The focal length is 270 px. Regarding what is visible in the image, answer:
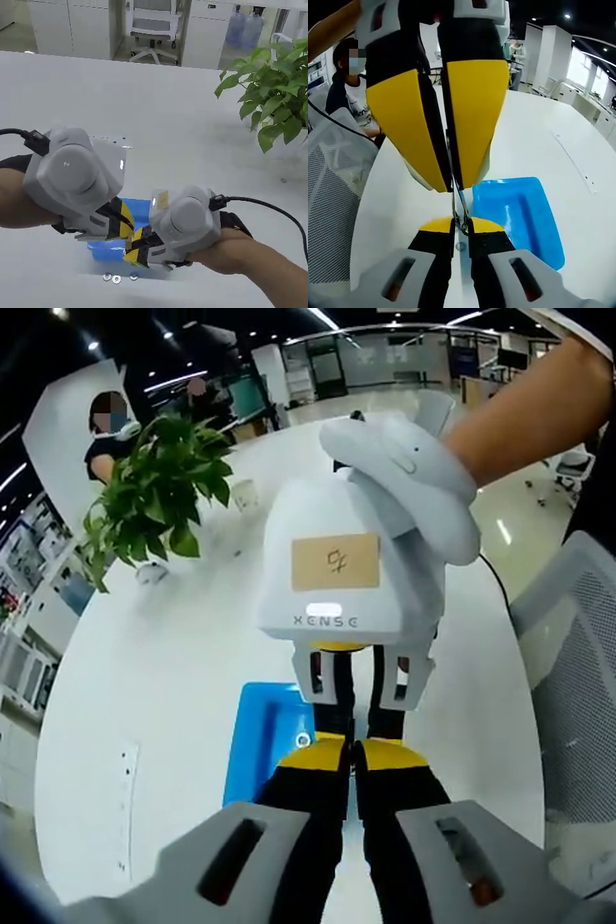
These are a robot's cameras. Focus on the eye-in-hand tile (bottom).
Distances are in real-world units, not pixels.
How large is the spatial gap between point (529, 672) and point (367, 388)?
22.048ft

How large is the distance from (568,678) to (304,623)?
0.372m

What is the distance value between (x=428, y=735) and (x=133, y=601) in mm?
717

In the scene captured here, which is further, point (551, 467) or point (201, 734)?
point (551, 467)

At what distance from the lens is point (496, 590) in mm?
328

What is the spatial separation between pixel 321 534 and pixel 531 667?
0.390 m

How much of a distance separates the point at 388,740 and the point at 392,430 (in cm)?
16.0

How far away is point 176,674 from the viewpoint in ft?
1.372

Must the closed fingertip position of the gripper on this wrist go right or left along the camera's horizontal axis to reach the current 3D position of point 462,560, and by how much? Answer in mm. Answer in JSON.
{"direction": "right", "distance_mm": 22}

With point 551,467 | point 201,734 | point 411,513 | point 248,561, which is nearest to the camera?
point 411,513

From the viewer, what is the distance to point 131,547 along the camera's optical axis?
41.7 cm

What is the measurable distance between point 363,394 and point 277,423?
472.2 cm

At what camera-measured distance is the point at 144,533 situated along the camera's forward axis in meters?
0.428

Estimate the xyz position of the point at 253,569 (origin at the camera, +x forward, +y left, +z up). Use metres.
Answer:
(0.516, 0.107, 0.090)

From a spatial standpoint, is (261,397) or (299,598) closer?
(299,598)

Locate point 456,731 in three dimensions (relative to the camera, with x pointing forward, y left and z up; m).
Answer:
(0.244, -0.157, -0.129)

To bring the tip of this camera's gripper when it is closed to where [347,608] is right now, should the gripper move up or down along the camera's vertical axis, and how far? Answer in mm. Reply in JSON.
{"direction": "up", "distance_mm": 61}

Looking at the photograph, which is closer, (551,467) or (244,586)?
(244,586)

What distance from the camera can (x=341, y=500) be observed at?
7.6cm

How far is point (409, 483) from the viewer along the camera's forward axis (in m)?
0.062

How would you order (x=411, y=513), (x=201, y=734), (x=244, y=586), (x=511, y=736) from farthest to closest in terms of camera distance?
(x=244, y=586), (x=201, y=734), (x=511, y=736), (x=411, y=513)

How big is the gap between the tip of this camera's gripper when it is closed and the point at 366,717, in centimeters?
19.2

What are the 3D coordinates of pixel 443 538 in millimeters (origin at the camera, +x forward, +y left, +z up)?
(64, -36, 21)

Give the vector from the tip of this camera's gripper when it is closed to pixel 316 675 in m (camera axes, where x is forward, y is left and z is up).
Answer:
(0.052, 0.017, 0.022)

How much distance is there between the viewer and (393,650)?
0.456 ft

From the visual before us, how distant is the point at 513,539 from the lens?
1269mm

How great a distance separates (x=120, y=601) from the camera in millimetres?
647
